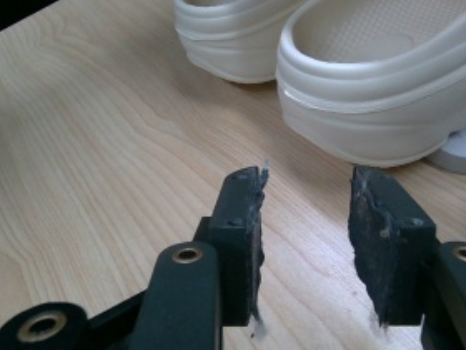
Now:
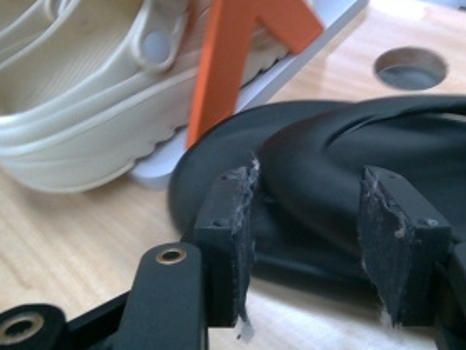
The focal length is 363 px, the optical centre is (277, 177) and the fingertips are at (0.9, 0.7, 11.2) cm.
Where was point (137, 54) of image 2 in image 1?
out of view
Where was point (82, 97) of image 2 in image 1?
[449, 45]
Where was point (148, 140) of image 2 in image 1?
out of view
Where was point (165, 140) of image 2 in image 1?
out of view
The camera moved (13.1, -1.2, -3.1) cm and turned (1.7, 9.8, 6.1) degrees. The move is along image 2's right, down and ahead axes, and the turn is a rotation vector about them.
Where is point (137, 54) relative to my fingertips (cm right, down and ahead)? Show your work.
Match in image 1: out of view, so can't triangulate
Depth by eye: about 18.4 cm
Right of the camera = (x - centre x) * depth / focal length = (137 - 277) * 18.4 / 363 = -7.1 cm
Down from the camera = (y - centre y) * depth / focal length = (54 - 177) * 18.4 / 363 = -6.2 cm
Offset = (right, down, depth) - fingertips = (-7.1, -6.2, 18.4) - (0.9, 0.7, 11.2) = (-8.0, -6.9, 7.2) cm
Would closing now pinch that exact spot? no
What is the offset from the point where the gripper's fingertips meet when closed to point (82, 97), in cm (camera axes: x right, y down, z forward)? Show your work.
Match in image 1: (449, 45)
Lens distortion: small
With the camera's turn undone = (449, 45) rotated by (-1.7, -9.8, -6.1) degrees = (364, 51)
Disparity in x = 364 - 82 = 282 px
Pixels from centre = 364 - 277 = 87 px
Depth = (focal length * move right - pixels from centre * move ahead) / disparity = (363 * 13.1 - 87 * (-3.1)) / 282 = (4755.3 - (-269.7)) / 282 = 5025 / 282 = 17.8 cm
Right of the camera = (x - centre x) * depth / focal length = (82 - 277) * 17.8 / 363 = -9.6 cm
Down from the camera = (y - centre y) * depth / focal length = (97 - 177) * 17.8 / 363 = -3.9 cm
Offset = (right, down, depth) - fingertips = (-9.6, -3.9, 17.8) - (0.9, 0.7, 11.2) = (-10.5, -4.6, 6.6) cm
Would closing now pinch that exact spot? no
